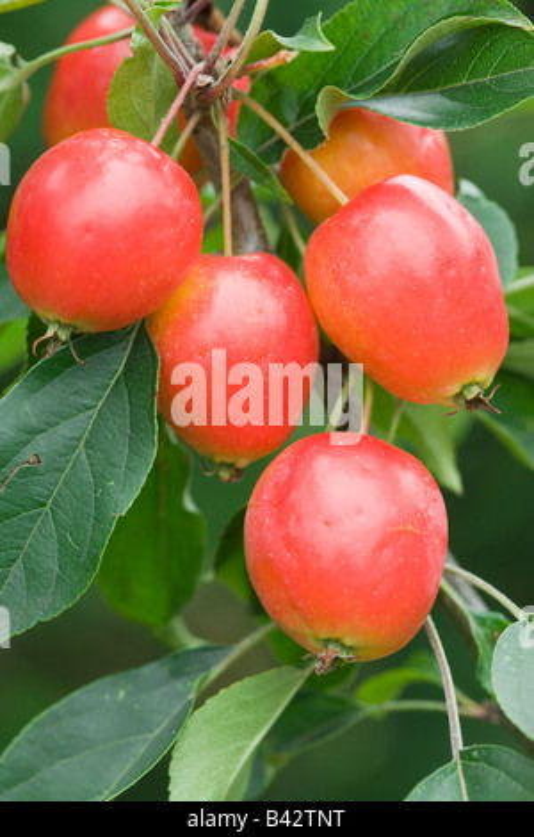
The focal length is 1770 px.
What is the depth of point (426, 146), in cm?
31.9
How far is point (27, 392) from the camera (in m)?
0.304
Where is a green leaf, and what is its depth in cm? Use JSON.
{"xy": [157, 545], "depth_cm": 38.3}
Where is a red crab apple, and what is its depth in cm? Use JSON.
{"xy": [412, 292], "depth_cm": 28.5}
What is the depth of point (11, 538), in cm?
29.7
